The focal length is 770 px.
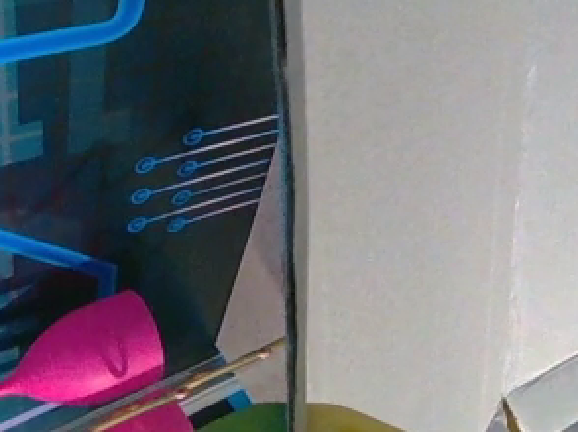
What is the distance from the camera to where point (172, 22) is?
0.493m

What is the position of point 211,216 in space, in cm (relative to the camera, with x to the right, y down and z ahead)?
(-7.0, 0.0, 69.8)

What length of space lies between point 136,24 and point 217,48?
0.237ft

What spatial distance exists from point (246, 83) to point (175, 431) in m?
0.280

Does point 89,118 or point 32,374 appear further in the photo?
point 32,374

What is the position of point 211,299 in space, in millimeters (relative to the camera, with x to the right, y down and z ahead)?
(-82, 87, 823)

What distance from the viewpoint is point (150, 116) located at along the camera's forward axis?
550mm

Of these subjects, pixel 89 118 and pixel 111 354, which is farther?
pixel 111 354

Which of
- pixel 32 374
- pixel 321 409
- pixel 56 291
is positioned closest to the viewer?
pixel 321 409

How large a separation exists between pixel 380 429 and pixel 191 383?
0.582m

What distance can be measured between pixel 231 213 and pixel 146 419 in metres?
0.195

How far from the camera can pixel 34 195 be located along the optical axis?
0.548 metres

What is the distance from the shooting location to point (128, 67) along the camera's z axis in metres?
0.503

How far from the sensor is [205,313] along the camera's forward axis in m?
0.838

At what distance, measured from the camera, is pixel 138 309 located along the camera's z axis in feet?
2.110

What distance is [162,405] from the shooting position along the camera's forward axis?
633 millimetres

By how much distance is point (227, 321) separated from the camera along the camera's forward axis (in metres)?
0.868

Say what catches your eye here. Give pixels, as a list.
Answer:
- paper box (504,75)
